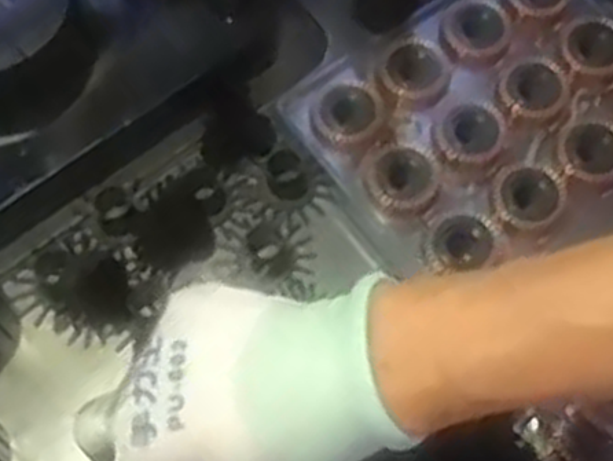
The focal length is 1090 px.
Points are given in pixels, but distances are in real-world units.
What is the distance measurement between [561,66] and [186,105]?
0.643 feet

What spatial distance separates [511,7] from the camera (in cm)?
57.9

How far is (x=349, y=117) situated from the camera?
554 millimetres

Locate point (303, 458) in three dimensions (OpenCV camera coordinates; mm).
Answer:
(-1, 80, 385)

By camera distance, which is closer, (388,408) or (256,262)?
(388,408)

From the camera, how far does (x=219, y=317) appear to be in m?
0.418

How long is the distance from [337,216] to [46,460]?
0.599 ft

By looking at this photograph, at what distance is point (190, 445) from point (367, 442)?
0.207 ft

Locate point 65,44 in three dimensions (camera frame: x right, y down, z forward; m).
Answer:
(-0.124, -0.096, 0.567)

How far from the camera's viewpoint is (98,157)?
563 mm

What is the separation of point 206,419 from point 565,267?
0.449 ft

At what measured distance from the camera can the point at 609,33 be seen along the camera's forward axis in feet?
1.848

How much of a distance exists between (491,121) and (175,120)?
0.164 m

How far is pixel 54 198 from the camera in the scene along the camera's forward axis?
56.2cm

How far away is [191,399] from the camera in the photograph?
0.396 metres

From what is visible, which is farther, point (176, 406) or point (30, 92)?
point (30, 92)

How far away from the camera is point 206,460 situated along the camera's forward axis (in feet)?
1.279

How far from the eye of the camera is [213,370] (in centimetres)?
40.1

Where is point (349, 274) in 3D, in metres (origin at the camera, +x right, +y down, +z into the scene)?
(0.022, 0.022, 0.549)

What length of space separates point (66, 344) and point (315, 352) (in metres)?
0.187
